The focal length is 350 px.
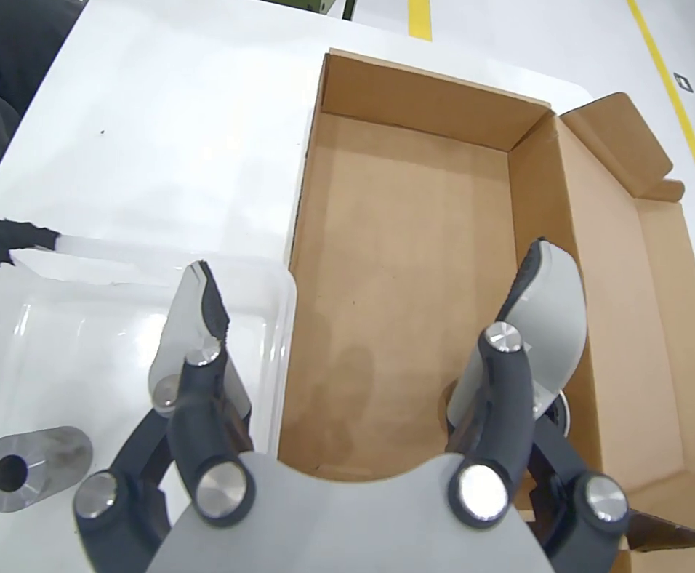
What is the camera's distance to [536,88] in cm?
39.2

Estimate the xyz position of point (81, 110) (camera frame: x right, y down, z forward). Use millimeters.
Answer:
(-234, -152, 292)

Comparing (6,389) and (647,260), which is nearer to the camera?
(6,389)

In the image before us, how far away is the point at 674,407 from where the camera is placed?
0.328 metres

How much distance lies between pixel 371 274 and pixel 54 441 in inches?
8.92

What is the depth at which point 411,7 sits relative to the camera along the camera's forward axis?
4.214 feet

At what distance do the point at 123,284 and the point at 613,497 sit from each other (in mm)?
252

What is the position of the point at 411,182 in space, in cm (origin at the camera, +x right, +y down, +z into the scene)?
(5.9, -9.8, 32.1)

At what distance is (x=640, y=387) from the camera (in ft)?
0.909

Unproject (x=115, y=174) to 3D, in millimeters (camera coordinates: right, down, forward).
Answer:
(-192, -92, 284)

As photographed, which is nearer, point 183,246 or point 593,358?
point 593,358

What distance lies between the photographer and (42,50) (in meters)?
0.415

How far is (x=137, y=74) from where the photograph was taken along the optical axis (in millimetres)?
308

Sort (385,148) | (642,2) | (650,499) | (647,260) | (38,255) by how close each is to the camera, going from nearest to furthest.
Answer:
1. (38,255)
2. (650,499)
3. (385,148)
4. (647,260)
5. (642,2)

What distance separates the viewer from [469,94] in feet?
0.938

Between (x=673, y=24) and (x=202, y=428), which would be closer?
(x=202, y=428)

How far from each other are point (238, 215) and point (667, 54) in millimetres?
2595

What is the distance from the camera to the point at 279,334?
0.580ft

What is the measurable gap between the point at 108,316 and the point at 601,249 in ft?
1.291

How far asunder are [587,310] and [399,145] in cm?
21.9

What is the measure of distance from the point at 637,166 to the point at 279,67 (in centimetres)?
40.0

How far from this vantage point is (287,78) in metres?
0.333

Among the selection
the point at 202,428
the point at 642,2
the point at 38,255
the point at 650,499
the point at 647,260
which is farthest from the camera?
the point at 642,2
